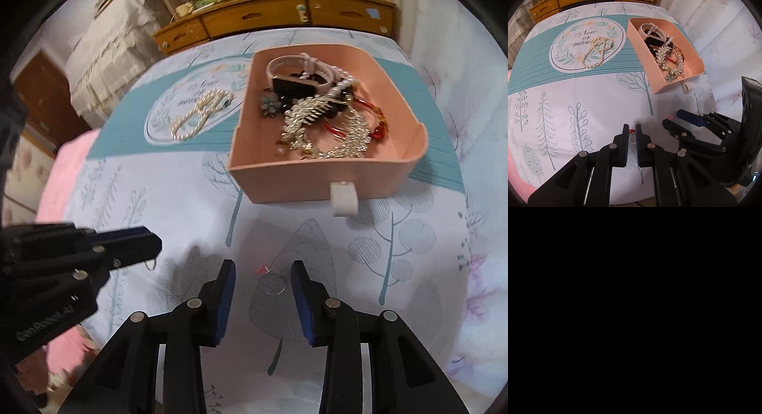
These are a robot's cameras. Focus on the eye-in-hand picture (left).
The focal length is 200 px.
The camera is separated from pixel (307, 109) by 5.5 in.
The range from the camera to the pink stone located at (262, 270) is 5.3 in.
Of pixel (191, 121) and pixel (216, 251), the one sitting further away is pixel (191, 121).
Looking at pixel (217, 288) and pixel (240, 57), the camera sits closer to pixel (217, 288).
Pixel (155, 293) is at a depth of 5.9 in.
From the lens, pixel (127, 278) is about 6.5 in away.
